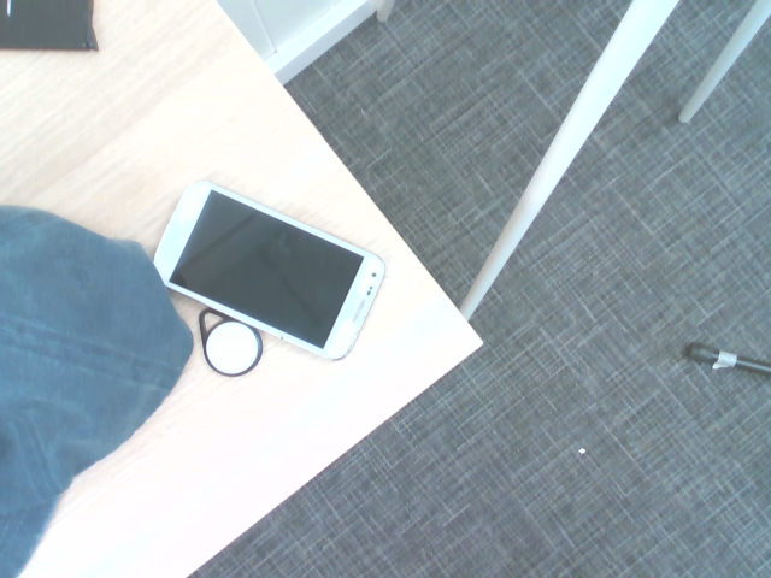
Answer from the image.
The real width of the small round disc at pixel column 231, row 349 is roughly 4.2 cm.
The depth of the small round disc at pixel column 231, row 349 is 48.6 cm.
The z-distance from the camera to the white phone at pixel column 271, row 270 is 48.4 cm.
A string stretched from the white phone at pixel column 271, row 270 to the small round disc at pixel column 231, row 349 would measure 5.9 cm.
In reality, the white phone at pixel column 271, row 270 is 7.6 cm wide.
